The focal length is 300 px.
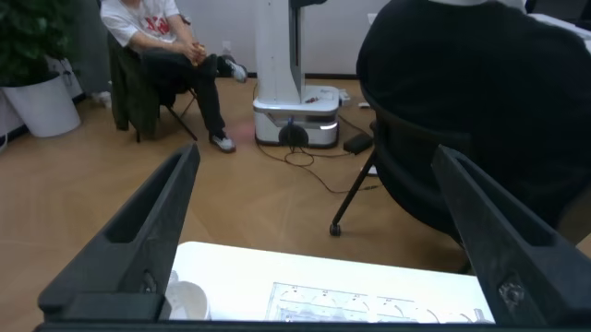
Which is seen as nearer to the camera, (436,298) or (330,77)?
(436,298)

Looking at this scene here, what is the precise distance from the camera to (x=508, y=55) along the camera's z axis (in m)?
0.554

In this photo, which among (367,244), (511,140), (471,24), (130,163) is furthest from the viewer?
(130,163)

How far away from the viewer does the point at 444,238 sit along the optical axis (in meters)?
1.392

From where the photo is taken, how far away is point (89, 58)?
8.673 ft

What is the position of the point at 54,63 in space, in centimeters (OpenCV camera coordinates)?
(-199.4, -86.3, 250.1)

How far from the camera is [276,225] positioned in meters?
1.479

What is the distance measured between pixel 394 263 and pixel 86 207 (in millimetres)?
1617

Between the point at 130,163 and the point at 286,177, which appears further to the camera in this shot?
the point at 130,163

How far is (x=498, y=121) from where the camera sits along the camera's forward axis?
612mm

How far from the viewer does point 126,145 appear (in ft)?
7.052

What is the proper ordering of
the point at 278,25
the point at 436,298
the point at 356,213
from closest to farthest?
the point at 436,298 < the point at 356,213 < the point at 278,25

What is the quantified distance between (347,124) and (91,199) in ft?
5.871

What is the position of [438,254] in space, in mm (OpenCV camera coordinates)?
(659, 398, 1321)

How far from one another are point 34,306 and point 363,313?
139.7 cm

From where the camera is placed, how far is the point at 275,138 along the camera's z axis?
205.3 cm

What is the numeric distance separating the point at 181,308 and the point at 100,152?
213.4 cm

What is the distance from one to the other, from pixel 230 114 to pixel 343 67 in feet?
4.601

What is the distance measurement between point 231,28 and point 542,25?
2884 mm

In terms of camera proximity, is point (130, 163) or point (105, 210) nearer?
point (105, 210)

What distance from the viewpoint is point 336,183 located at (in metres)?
1.739

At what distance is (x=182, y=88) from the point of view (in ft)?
6.599

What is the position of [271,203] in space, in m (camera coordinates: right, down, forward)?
(-0.098, 0.207, 1.608)
